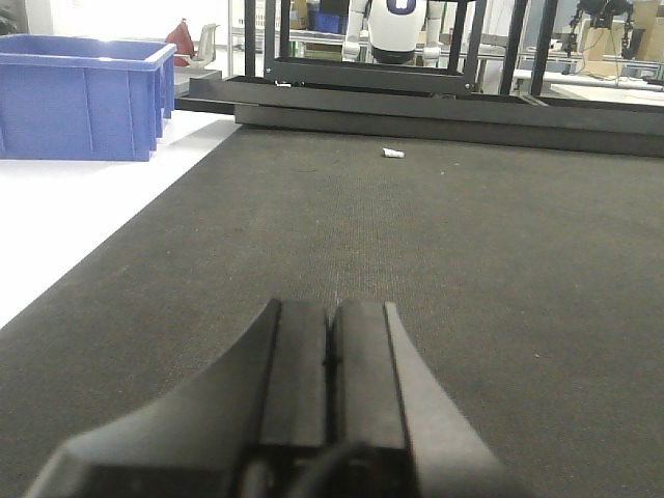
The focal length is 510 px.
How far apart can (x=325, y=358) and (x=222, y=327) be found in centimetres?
29.3

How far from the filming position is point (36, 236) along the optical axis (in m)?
0.56

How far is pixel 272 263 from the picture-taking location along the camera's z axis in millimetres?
475

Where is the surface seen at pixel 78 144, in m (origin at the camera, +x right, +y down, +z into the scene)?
(-0.384, -0.129, 0.823)

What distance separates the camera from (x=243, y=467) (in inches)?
2.54

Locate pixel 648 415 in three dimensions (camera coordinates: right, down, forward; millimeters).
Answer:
(199, 115, 312)

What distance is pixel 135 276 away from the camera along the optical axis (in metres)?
0.44

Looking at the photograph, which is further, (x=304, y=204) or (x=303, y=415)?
(x=304, y=204)

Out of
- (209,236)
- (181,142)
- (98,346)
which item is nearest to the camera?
(98,346)

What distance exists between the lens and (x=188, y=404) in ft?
0.26

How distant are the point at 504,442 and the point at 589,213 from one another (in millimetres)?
469

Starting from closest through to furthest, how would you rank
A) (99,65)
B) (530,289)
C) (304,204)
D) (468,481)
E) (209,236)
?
(468,481)
(530,289)
(209,236)
(304,204)
(99,65)

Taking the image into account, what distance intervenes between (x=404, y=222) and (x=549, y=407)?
300 mm

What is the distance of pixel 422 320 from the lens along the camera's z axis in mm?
395

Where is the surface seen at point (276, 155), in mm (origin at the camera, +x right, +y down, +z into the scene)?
(-72, -118, 852)

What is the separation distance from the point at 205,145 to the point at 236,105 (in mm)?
132

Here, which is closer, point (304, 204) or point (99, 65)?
point (304, 204)

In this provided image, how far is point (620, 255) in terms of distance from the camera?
0.54 m

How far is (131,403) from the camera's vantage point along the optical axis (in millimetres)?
298

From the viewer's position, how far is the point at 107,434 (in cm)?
6.9

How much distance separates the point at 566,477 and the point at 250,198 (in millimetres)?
465

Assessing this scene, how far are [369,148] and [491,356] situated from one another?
60.4cm

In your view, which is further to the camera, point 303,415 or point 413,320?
point 413,320
